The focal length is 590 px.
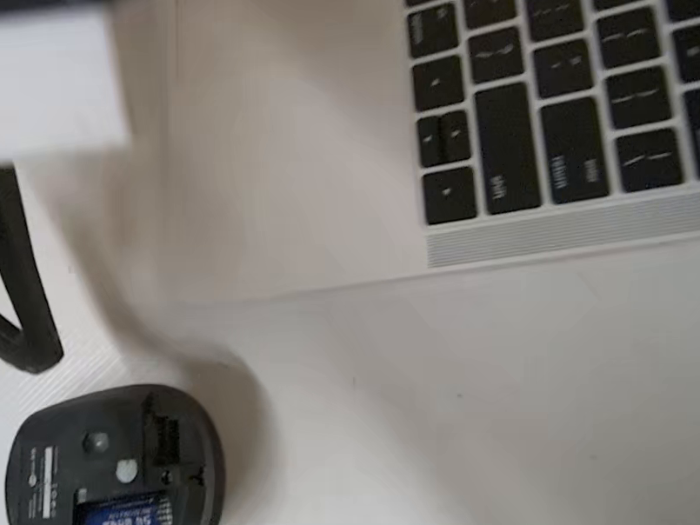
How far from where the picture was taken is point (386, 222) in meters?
0.208

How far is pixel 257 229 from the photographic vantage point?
0.214m

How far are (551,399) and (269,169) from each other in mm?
118

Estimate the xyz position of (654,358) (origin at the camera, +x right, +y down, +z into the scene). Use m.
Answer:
(0.083, 0.027, 0.188)

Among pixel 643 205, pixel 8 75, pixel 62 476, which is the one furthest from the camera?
pixel 643 205

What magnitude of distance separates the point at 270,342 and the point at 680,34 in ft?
0.489

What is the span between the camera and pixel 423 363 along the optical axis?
0.196 meters

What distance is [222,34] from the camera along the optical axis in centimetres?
23.7

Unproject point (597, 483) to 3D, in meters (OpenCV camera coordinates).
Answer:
(0.068, 0.060, 0.180)

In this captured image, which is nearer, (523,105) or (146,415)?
(146,415)

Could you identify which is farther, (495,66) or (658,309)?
(495,66)

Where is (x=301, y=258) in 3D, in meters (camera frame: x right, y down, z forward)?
(-0.019, -0.001, 0.209)

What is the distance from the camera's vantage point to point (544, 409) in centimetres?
18.8

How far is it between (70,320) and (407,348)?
13.1 centimetres

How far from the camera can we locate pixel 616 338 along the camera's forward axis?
19.1cm

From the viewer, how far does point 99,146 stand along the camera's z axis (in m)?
0.077

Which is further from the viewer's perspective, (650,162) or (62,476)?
(650,162)

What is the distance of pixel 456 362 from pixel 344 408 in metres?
0.038

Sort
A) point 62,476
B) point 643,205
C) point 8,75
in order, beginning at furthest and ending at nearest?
point 643,205
point 62,476
point 8,75

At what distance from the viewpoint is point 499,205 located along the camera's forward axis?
8.02 inches

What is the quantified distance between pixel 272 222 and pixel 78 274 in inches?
3.29

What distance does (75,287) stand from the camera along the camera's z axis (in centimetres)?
22.1

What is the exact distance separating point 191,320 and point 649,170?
0.490 feet
